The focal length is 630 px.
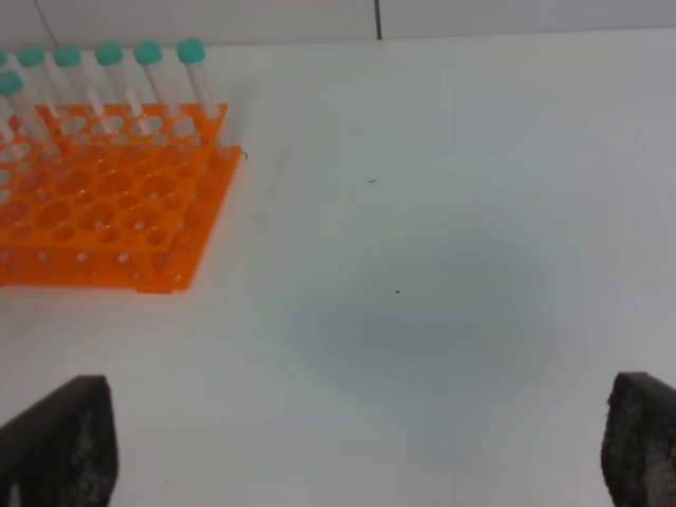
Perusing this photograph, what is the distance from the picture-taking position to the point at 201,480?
0.387 metres

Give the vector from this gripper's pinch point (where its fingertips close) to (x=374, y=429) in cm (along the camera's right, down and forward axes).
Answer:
(1.9, 7.6, 27.6)

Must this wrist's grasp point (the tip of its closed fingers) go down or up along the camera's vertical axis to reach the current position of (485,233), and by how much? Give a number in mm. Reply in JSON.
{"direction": "up", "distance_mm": 49}

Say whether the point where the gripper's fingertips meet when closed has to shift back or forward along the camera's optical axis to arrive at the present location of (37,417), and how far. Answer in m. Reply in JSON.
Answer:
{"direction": "back", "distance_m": 0.021}

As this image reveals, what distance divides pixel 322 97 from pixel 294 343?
29.9 cm

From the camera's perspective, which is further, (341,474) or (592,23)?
(592,23)

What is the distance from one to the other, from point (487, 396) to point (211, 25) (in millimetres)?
531

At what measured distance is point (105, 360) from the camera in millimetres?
455

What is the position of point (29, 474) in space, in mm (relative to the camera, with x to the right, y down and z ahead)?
(-43, 30, 90)

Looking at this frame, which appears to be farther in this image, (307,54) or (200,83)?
(307,54)

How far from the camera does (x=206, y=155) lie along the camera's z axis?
20.62 inches

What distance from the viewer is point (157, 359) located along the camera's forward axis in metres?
0.450

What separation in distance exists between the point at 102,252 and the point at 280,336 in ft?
0.487

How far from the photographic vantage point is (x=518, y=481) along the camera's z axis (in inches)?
14.35

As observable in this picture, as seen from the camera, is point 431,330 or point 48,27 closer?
point 431,330

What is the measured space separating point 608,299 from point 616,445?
1.157ft

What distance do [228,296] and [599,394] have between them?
0.866 feet

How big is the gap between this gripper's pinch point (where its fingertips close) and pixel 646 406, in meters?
0.049

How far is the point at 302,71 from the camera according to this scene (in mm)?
681

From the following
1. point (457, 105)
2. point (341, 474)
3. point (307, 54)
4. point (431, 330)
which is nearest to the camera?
point (341, 474)

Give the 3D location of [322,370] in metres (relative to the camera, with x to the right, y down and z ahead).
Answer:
(-0.009, 0.076, 0.428)

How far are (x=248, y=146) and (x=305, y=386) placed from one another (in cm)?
27.1

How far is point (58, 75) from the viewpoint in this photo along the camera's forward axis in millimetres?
585

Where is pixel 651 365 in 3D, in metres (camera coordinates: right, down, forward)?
(0.198, 0.068, 0.404)

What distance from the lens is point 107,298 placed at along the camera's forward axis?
1.624 feet

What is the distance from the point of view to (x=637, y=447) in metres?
0.108

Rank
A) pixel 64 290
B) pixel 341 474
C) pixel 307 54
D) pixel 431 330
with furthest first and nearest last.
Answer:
pixel 307 54 → pixel 64 290 → pixel 431 330 → pixel 341 474
